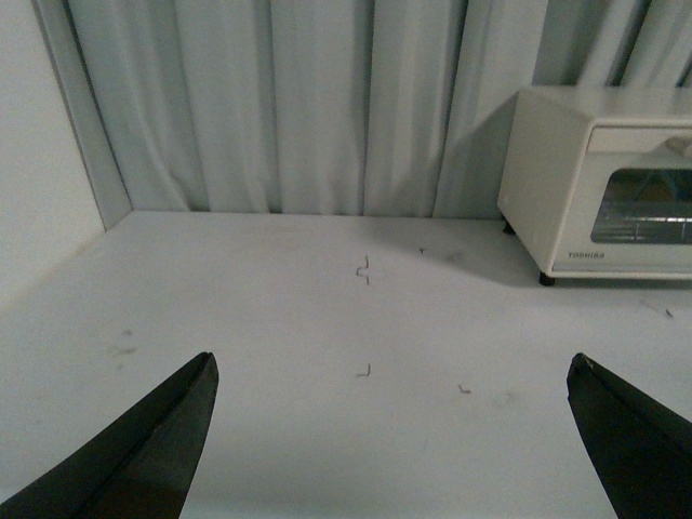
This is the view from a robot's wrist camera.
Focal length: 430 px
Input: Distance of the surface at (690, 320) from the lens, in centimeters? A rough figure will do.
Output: ~49 centimeters
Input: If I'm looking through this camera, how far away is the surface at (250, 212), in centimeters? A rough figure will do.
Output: ~71 centimeters
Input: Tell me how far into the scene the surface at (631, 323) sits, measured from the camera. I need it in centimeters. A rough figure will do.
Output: ~49 centimeters
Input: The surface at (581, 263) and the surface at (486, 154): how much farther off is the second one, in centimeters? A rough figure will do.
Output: ~12 centimeters
